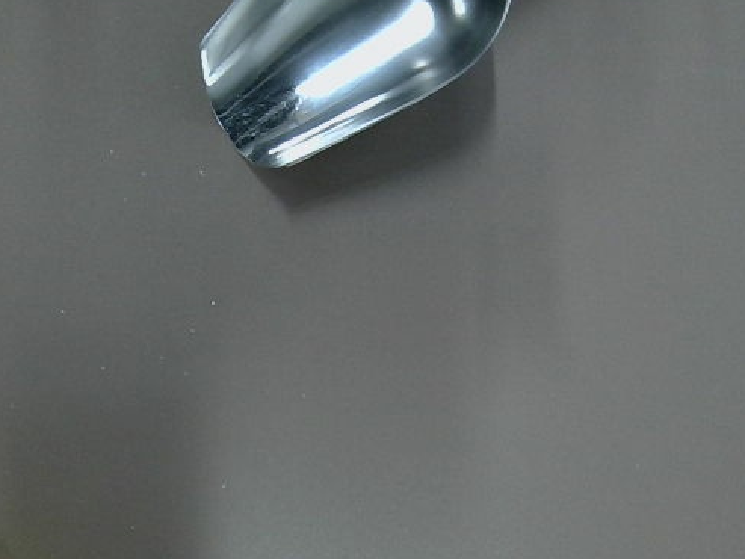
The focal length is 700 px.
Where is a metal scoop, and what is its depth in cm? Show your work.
Position in the image: (354, 65)
Opposite edges: (203, 74), (460, 74)
Size in pixels = 460 − 203 = 257 px
Real size ≈ 11.7 cm
Depth = focal length × real size ÷ size in pixels = 700 × 11.7 ÷ 257 = 31.9 cm
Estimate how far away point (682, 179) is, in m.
0.343
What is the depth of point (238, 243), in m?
0.335
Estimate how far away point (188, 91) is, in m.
0.337
